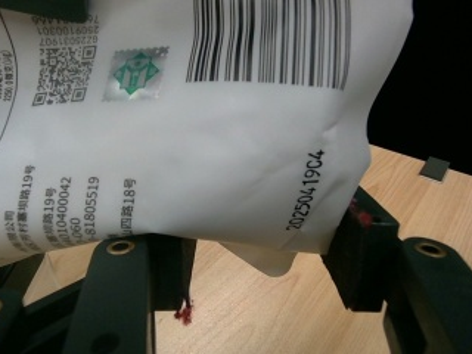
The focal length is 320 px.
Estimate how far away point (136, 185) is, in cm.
6.0
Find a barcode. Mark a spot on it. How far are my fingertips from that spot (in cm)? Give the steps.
Where the fingertips would meet: pixel (251, 198), depth: about 11.4 cm
Barcode: pixel (266, 40), depth: about 5.8 cm
Ahead = object depth - fingertip depth = 5.8 - 11.4 = -5.6 cm
Right of the fingertips: about -0.2 cm
Down from the fingertips: about -3.2 cm
Straight-line distance = sqrt(ahead^2 + right^2 + down^2) = sqrt((-5.6)^2 + (-0.2)^2 + (-3.2)^2) = 6.5 cm
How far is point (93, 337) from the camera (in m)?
0.04
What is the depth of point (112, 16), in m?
0.06
